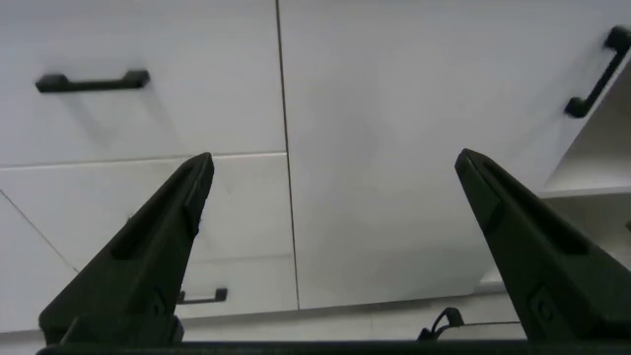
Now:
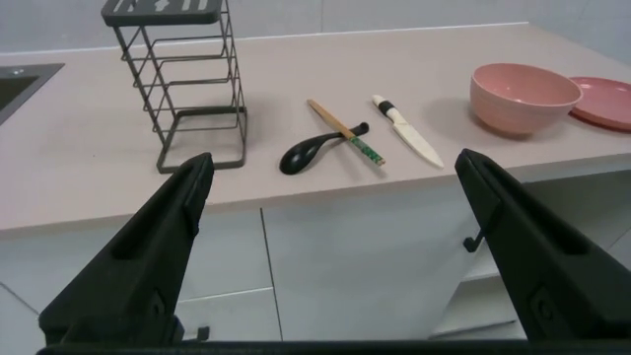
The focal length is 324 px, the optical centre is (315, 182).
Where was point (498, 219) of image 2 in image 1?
on the gripper
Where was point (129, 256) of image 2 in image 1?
on the gripper
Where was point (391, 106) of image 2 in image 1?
out of view
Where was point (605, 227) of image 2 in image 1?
out of view
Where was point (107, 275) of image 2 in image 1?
on the gripper
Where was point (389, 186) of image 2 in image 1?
out of view
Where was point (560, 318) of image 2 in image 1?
on the gripper
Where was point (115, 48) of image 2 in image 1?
out of view
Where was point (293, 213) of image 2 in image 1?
out of view
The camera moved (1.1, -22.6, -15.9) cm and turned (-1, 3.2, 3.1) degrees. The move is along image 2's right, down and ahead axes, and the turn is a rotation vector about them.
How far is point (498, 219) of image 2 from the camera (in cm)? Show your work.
In image 1: it moves with the camera, so can't triangulate
Estimated depth ~ 10.4 cm
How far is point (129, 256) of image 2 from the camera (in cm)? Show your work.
In image 1: it moves with the camera, so can't triangulate
Estimated depth ~ 8.2 cm
